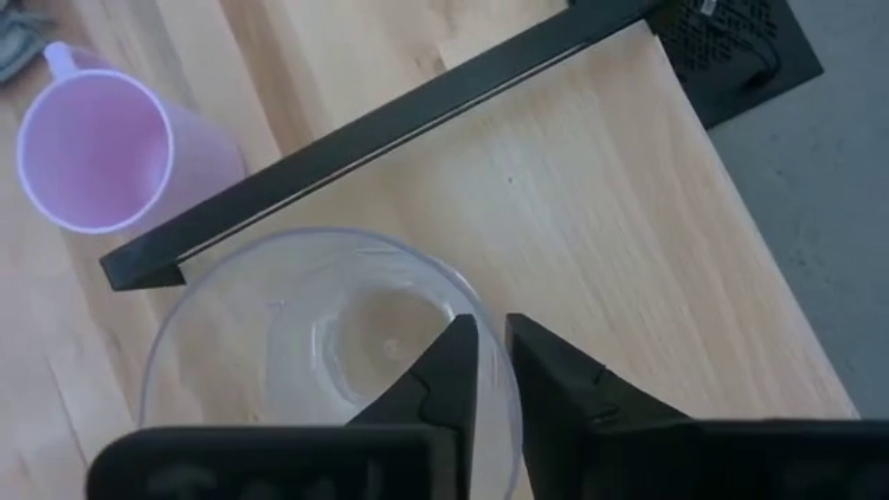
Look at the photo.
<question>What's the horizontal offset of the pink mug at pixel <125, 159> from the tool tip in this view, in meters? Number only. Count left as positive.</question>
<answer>+0.222</answer>
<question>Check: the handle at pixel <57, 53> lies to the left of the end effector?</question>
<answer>yes</answer>
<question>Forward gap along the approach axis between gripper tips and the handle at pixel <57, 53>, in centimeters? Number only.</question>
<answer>17.4</answer>
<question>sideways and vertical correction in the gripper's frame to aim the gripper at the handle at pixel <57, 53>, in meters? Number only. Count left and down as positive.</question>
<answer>(+0.225, -0.072)</answer>
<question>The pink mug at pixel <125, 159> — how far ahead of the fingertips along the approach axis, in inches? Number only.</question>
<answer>8.0</answer>
